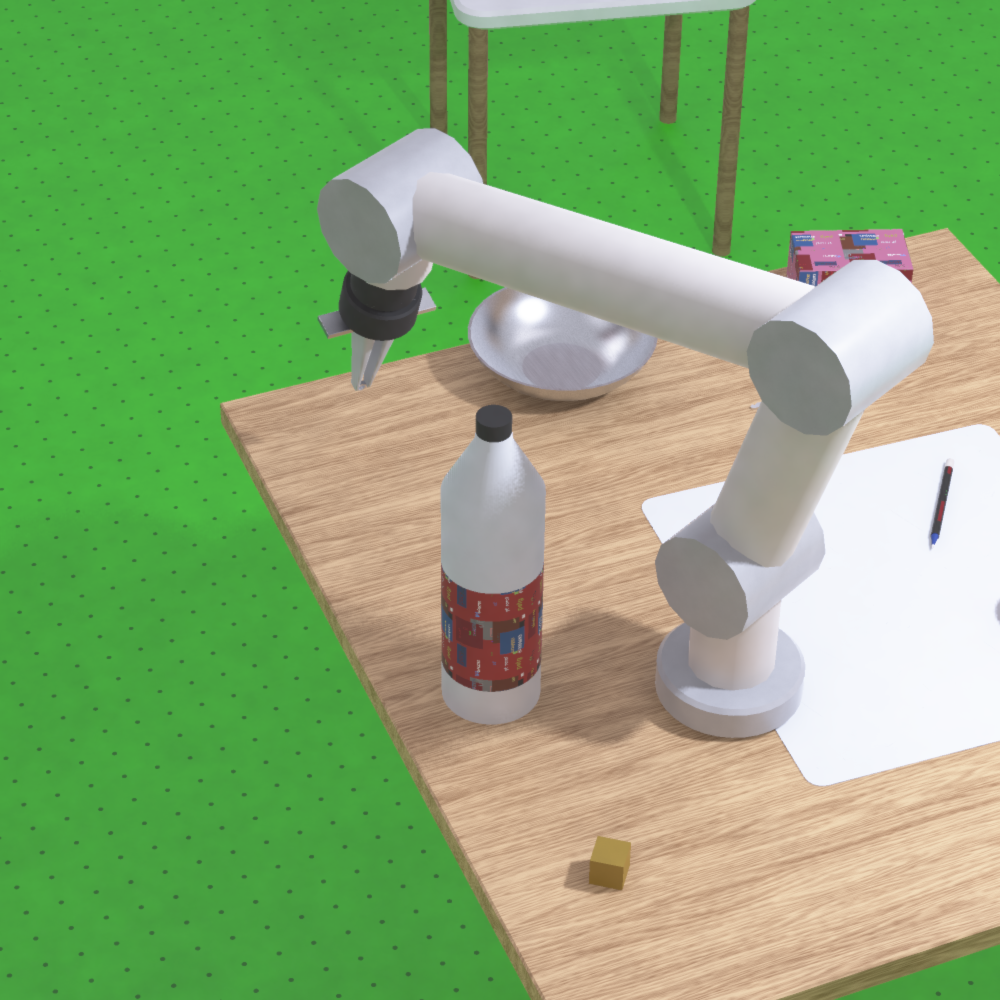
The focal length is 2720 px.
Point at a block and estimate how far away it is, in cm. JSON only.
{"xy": [609, 863], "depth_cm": 223.1}
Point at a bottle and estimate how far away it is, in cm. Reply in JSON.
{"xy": [492, 576], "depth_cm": 228.0}
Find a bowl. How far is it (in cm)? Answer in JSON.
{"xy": [554, 348], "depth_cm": 280.4}
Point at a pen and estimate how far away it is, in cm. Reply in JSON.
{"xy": [942, 501], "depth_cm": 261.5}
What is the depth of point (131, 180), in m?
4.314
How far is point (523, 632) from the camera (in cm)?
233.4
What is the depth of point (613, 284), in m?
2.199
